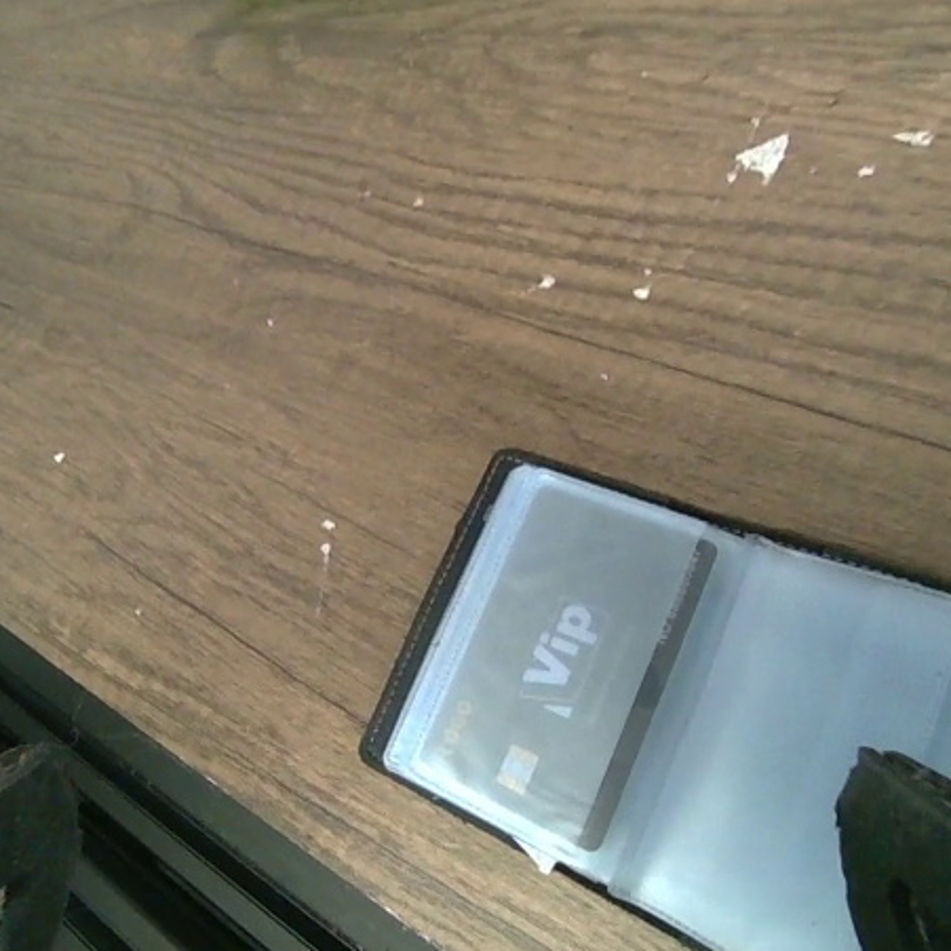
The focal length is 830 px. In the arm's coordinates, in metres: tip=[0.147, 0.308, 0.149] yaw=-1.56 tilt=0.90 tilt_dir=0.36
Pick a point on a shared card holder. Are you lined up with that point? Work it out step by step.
Shared card holder: at (644, 684)
Going straight down, the gripper lands at: (657, 826)
Error right in the image ≈ 0.000 m
Error up in the image ≈ 0.034 m
Image right, in the arm's axes = (cos(yaw), sin(yaw)) = (cos(-1.56), sin(-1.56)) = (0.011, -1.000)
Image up, in the arm's axes = (-sin(yaw), cos(yaw)) = (1.000, 0.011)
Move = error right × image right + error up × image up = 0.000 × (0.011, -1.000) + 0.034 × (1.000, 0.011) = (0.034, 0.000) m
Target = tip + move = (0.147, 0.308) + (0.034, 0.000) = (0.181, 0.308) m
Length of the move = √(0.034² + 0.000²) = 0.034 m
Lined up (within 0.02 m)? 0.034 ≥ 0.02, so no
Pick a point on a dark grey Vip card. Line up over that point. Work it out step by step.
Dark grey Vip card: at (568, 654)
Going straight down, the gripper lands at: (657, 826)
Error right in the image ≈ -0.020 m
Error up in the image ≈ 0.043 m
Image right, in the arm's axes = (cos(yaw), sin(yaw)) = (cos(-1.56), sin(-1.56)) = (0.011, -1.000)
Image up, in the arm's axes = (-sin(yaw), cos(yaw)) = (1.000, 0.011)
Move = error right × image right + error up × image up = -0.020 × (0.011, -1.000) + 0.043 × (1.000, 0.011) = (0.043, 0.020) m
Target = tip + move = (0.147, 0.308) + (0.043, 0.020) = (0.190, 0.328) m
Length of the move = √(0.043² + 0.020²) = 0.047 m
Already lined up (within 0.02 m)? 0.047 ≥ 0.02, so no
